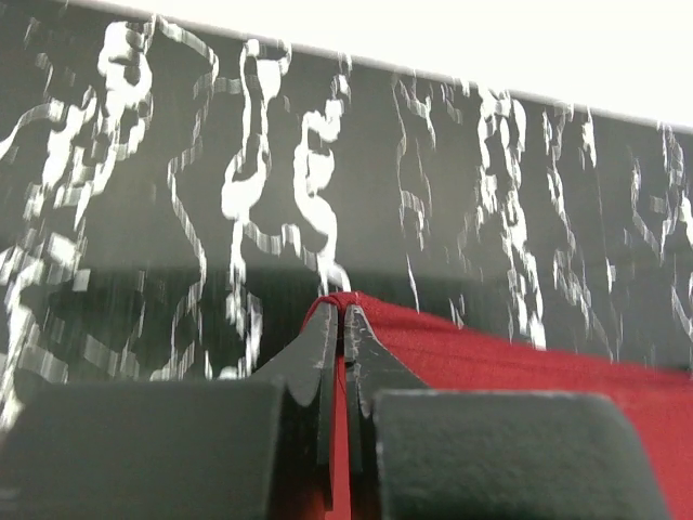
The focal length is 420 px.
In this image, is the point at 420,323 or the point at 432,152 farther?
the point at 432,152

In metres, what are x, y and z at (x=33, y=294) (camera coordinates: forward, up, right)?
(0.193, -0.014, -0.145)

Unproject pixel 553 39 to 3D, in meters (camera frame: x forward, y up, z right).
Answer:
(0.324, 0.174, 0.160)

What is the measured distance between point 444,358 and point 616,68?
0.284 m

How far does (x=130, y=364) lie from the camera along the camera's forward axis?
20.0cm

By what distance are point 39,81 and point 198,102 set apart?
0.076 metres

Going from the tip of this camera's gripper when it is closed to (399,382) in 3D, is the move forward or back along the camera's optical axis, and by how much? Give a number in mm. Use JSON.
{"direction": "back", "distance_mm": 66}

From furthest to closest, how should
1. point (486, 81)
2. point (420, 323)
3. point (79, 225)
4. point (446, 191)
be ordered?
point (486, 81)
point (446, 191)
point (420, 323)
point (79, 225)

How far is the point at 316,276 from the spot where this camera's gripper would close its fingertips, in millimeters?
88

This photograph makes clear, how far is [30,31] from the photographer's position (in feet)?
0.698

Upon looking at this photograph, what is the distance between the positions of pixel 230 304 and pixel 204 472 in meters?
0.186

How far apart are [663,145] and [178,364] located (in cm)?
39.9

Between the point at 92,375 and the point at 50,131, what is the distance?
0.399ft

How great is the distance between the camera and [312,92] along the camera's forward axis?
25.5 cm

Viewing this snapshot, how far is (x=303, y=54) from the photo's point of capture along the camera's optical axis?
25.8 cm

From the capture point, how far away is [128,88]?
0.222 m

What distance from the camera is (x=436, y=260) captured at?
260mm

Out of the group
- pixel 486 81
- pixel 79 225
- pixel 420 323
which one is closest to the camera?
pixel 79 225

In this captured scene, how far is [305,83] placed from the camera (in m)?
0.255

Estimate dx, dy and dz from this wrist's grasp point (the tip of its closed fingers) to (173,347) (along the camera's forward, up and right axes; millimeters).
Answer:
(58, -22, -84)

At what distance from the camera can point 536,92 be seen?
12.24 inches

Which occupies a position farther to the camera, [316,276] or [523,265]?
[523,265]

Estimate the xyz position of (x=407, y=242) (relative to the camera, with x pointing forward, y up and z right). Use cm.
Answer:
(25.7, 1.3, 3.6)

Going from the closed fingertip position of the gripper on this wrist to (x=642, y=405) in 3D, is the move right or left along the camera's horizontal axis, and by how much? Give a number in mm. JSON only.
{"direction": "right", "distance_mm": 26}

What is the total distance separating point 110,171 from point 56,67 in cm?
6.1

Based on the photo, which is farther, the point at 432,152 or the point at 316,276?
the point at 432,152

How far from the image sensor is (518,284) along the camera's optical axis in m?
0.276
